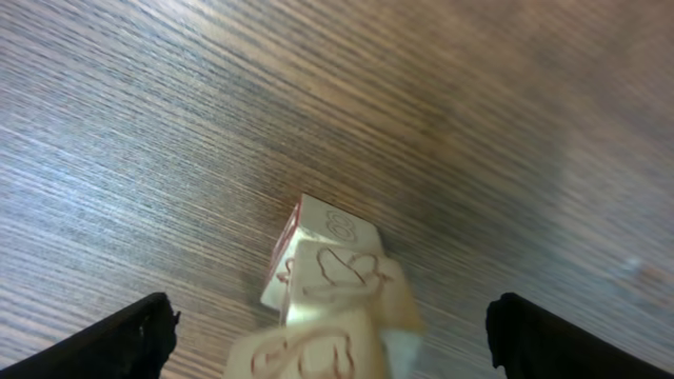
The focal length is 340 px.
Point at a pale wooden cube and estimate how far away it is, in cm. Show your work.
Pixel: (326, 348)
Endpoints: (235, 343), (379, 343)
Apparent size = 379 - 235 = 144 px
Actual size ≈ 2.9 cm
Distance = focal length × actual size / apparent size = 340 × 2.9 / 144 = 6.8 cm
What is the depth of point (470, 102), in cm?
11.8
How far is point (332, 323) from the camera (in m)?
0.067
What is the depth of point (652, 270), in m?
0.145
